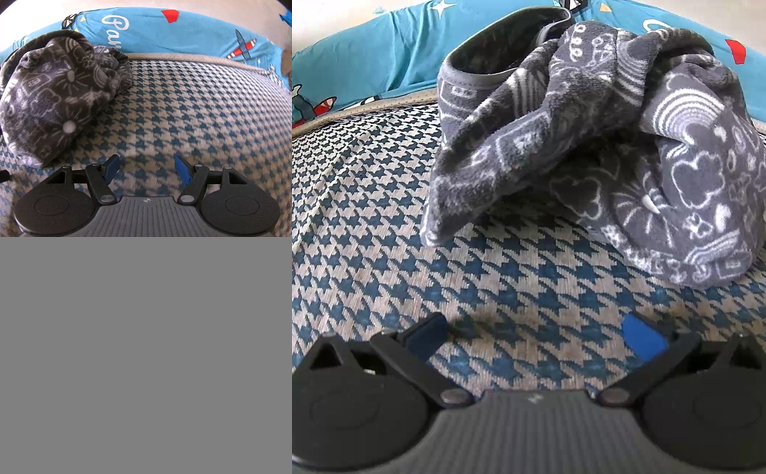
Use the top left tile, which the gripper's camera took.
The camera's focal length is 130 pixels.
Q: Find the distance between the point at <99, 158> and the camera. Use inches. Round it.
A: 6 in
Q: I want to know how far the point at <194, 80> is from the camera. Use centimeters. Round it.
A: 28 cm
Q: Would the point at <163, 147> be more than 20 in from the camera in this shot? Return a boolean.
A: false
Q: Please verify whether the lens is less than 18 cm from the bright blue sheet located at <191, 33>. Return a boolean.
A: false
